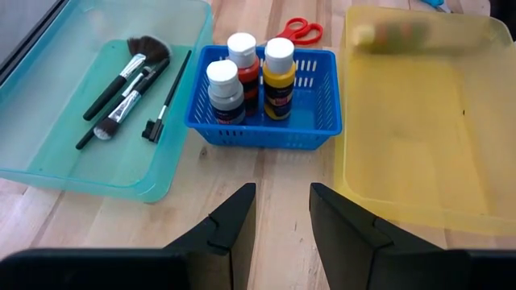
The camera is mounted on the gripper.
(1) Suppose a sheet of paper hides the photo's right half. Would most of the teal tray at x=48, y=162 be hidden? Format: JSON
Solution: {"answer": "no"}
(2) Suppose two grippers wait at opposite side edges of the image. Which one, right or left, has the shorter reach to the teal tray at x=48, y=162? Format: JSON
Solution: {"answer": "left"}
